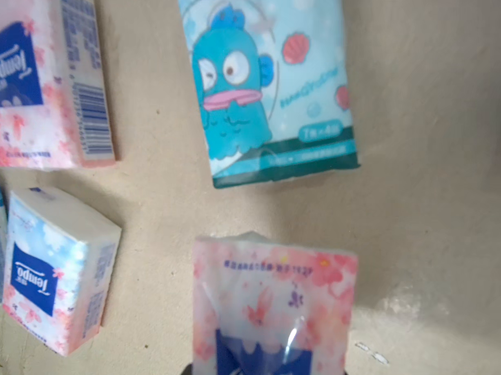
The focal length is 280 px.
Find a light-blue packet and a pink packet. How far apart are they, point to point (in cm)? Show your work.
Light-blue packet: pixel (263, 33), depth ≈ 8.8 cm
Pink packet: pixel (274, 294), depth ≈ 6.9 cm
Gap in the image plane ≈ 7.3 cm
Depth gap = 8.8 − 6.9 = 1.9 cm
Distance = √(gap in the image plane² + depth gap²) = √(7.3² + 1.9²) = 7.5 cm
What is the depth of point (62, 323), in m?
0.149
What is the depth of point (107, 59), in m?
0.135
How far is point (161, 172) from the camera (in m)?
0.142
